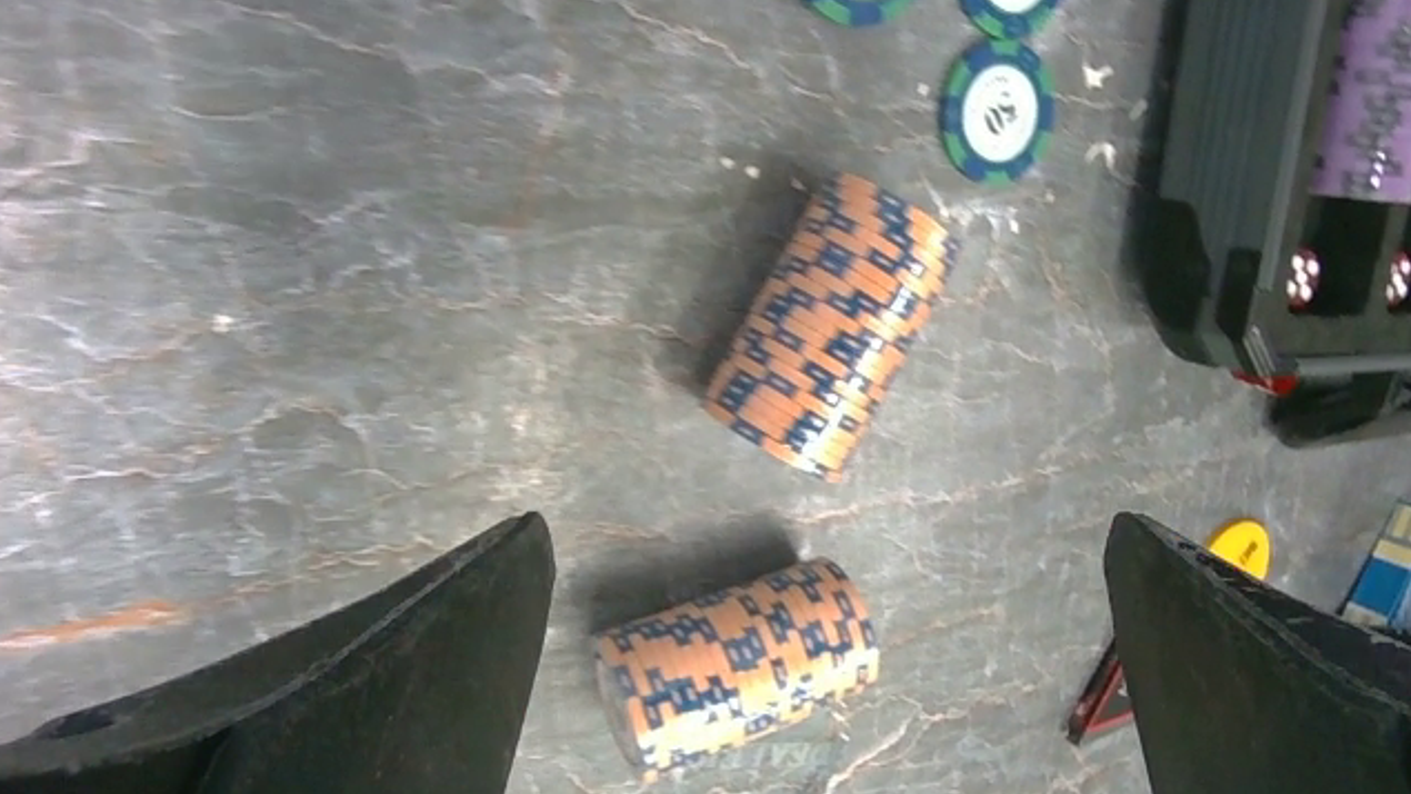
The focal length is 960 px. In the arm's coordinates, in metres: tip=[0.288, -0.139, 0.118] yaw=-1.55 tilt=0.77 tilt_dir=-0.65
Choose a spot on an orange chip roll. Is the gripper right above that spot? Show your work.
Orange chip roll: pixel (716, 668)
Where the gripper would land: (601, 377)
Error right in the picture ≈ 0.013 m
Error up in the picture ≈ -0.069 m
Picture right, in the arm's axes = (cos(yaw), sin(yaw)) = (cos(-1.55), sin(-1.55)) = (0.021, -1.000)
Picture up, in the arm's axes = (-sin(yaw), cos(yaw)) = (1.000, 0.021)
Move = error right × picture right + error up × picture up = 0.013 × (0.021, -1.000) + (-0.069) × (1.000, 0.021) = (-0.069, -0.014) m
Goal = tip + move = (0.288, -0.139) + (-0.069, -0.014) = (0.219, -0.153) m
Distance to move = √((-0.069)² + (-0.014)²) = 0.070 m
Lined up (within 0.02 m)? 0.070 ≥ 0.02, so no
